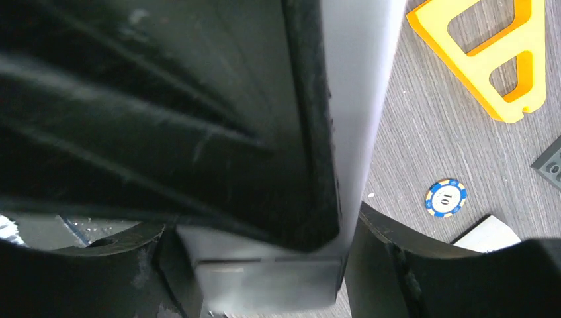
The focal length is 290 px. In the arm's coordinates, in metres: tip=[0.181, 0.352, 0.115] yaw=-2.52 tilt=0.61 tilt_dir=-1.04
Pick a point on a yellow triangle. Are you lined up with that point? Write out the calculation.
Yellow triangle: at (518, 41)
Going straight down, the gripper lands at: (276, 192)
Error right in the picture ≈ 0.190 m
Error up in the picture ≈ 0.085 m
Picture right, in the arm's axes = (cos(yaw), sin(yaw)) = (cos(-2.52), sin(-2.52)) = (-0.813, -0.582)
Picture up, in the arm's axes = (-sin(yaw), cos(yaw)) = (0.582, -0.813)
Move = error right * picture right + error up * picture up = 0.190 * (-0.813, -0.582) + 0.085 * (0.582, -0.813) = (-0.105, -0.180) m
Goal = tip + move = (0.181, 0.352) + (-0.105, -0.180) = (0.076, 0.172) m
Length of the move = sqrt((-0.105)^2 + (-0.180)^2) = 0.208 m
Lined up (within 0.02 m)? 0.208 >= 0.02, so no
